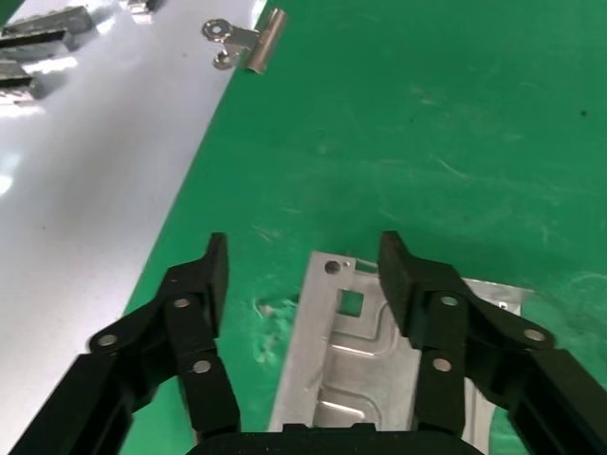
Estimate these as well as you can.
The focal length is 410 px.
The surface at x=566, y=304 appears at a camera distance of 215 millimeters.
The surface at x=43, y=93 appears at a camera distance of 322 millimeters.
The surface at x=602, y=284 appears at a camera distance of 218 millimeters.
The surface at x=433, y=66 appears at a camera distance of 292 millimeters.
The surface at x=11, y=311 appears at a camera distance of 241 millimeters.
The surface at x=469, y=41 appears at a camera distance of 299 millimeters.
